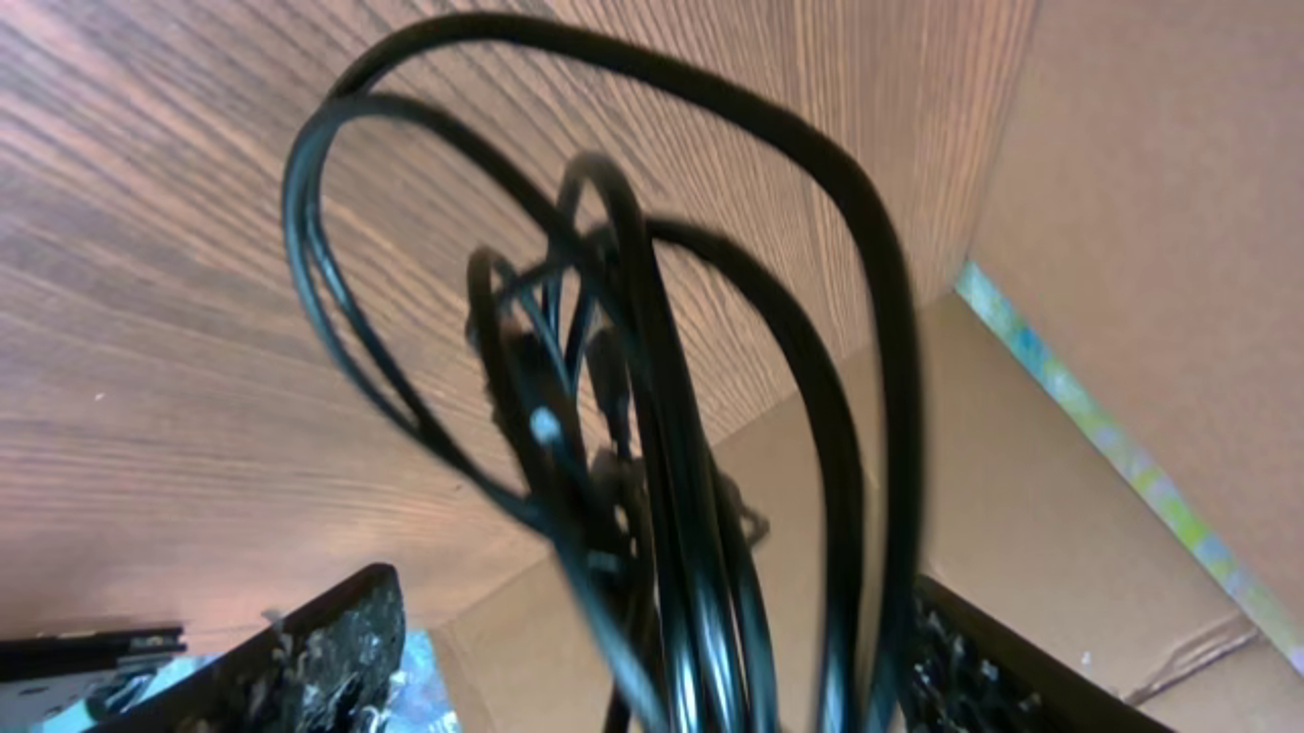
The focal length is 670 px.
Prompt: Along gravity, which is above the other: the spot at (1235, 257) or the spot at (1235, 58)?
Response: the spot at (1235, 257)

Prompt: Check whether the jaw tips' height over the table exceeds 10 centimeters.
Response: yes

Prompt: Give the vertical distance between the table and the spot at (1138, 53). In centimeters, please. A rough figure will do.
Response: approx. 7 centimeters

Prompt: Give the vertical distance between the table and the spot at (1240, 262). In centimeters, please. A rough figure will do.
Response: approx. 18 centimeters

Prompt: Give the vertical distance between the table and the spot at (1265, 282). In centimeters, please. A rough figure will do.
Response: approx. 20 centimeters

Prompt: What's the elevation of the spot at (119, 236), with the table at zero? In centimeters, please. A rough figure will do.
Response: approx. 0 centimeters

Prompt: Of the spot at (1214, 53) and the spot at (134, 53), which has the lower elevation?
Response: the spot at (134, 53)

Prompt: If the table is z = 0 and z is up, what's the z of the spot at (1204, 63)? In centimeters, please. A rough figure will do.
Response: approx. 10 centimeters

